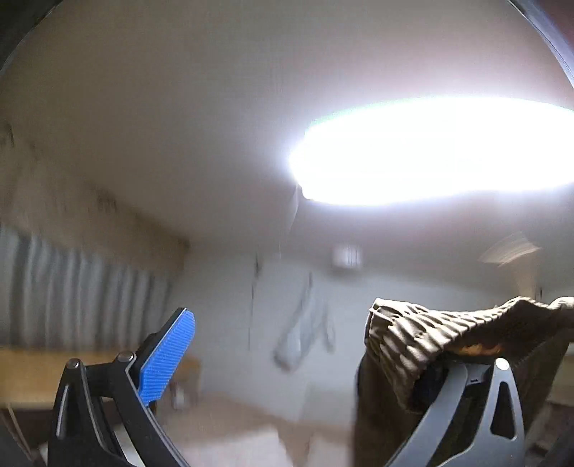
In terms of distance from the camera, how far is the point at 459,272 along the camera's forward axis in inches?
28.96

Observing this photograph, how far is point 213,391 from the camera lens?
21.18 inches

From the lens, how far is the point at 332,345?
723mm

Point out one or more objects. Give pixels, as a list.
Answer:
- wooden ledge (35,374)
- glaring ceiling lamp (430,151)
- ribbed elastic band (423,333)

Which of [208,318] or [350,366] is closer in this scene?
[350,366]

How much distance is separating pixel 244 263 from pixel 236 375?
1.534 ft

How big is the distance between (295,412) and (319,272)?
21.50 inches

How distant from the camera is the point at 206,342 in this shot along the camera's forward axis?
67.9 centimetres

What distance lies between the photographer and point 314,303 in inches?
31.99

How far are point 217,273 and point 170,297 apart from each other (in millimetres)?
250

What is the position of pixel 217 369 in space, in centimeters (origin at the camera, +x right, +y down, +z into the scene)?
(-21.7, 40.9, 59.9)

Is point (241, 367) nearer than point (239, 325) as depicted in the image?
Yes

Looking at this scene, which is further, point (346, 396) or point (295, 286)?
point (295, 286)

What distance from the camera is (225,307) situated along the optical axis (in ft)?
2.712

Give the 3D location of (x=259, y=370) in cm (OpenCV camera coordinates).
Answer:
(-8.4, 41.0, 61.5)

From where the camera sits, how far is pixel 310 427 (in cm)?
52.6

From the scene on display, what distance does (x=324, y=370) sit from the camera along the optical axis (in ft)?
2.165

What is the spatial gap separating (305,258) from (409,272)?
0.455 meters
